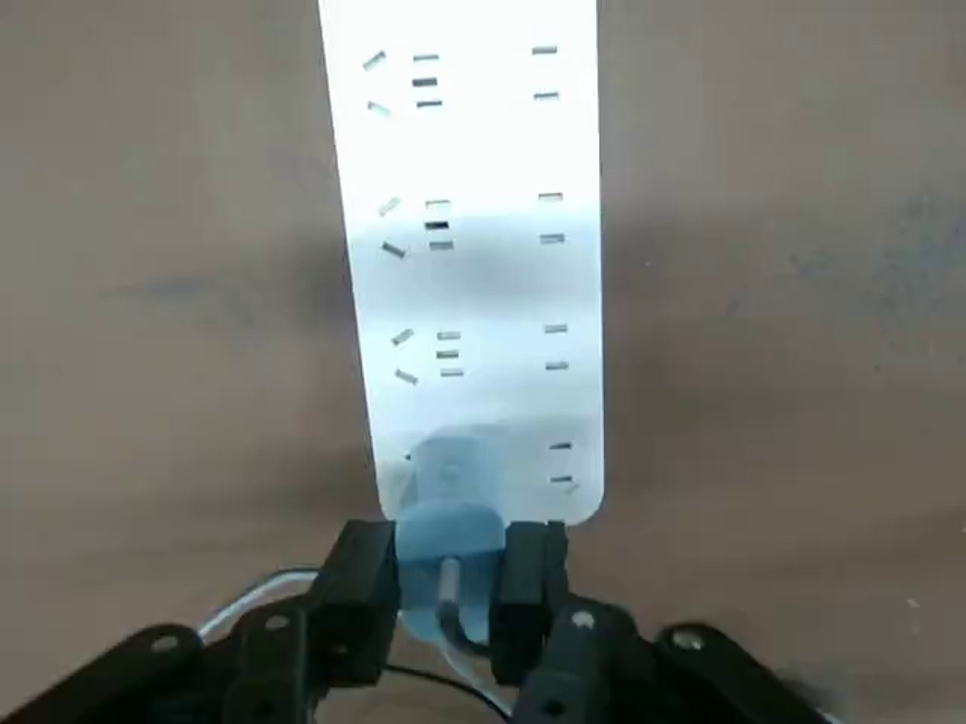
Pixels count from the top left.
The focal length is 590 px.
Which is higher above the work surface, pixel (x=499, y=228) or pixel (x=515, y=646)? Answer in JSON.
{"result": "pixel (x=515, y=646)"}
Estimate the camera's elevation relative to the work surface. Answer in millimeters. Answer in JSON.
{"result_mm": 211}
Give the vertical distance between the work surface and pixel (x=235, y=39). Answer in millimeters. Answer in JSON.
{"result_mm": 0}
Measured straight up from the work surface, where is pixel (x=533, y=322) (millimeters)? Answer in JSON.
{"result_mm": 23}
